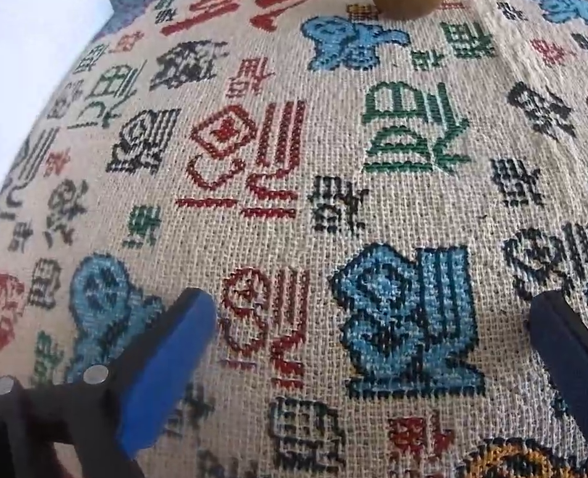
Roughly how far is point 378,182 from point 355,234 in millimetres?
23

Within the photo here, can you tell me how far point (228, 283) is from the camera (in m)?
0.126

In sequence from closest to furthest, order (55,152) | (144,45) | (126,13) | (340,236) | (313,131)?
(340,236)
(313,131)
(55,152)
(144,45)
(126,13)

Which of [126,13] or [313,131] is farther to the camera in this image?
[126,13]

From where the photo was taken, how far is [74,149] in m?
0.176

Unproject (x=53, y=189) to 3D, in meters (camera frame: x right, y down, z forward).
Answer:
(-0.123, -0.019, 0.164)

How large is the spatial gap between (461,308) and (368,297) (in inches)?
1.15

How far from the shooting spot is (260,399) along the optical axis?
0.106 m

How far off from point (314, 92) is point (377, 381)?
12.5 centimetres

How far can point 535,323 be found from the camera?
92mm

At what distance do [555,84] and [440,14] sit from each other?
0.275 ft

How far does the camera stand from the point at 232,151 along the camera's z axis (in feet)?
0.506

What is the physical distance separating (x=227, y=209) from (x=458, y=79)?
120 millimetres

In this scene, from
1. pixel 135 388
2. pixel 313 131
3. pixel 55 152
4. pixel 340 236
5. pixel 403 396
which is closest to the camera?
pixel 135 388

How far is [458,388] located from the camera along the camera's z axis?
9.7 cm

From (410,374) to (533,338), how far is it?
0.126 feet

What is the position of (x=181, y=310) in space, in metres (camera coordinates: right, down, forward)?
(-0.031, 0.020, 0.101)

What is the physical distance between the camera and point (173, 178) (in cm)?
15.2

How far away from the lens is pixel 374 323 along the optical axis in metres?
0.111

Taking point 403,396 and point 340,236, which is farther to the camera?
point 340,236

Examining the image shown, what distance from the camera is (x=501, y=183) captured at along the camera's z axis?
12.5cm

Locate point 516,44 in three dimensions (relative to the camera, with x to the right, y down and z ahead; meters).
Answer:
(0.119, -0.105, 0.161)
